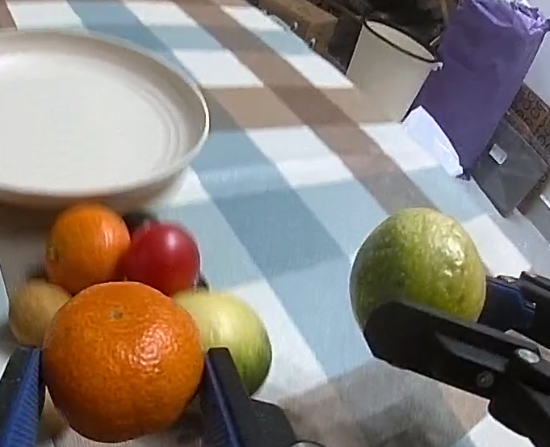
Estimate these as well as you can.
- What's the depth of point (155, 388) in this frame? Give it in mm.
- about 104 mm
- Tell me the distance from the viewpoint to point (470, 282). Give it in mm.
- about 161 mm
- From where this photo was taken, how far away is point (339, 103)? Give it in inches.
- about 21.4 in
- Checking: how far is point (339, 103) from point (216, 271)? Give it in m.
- about 0.314 m
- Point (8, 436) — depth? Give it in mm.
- about 73 mm
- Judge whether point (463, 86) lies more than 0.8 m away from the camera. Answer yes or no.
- yes
